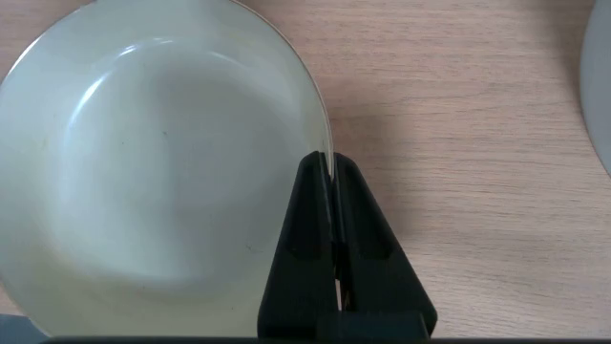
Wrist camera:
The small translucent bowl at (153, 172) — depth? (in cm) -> 16.8 centimetres
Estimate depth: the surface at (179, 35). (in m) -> 0.153 metres
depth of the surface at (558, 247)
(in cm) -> 13.9 centimetres
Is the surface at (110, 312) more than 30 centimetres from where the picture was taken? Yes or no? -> no
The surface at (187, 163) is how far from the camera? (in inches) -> 6.5 inches
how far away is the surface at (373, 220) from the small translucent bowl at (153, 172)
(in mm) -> 129 millimetres
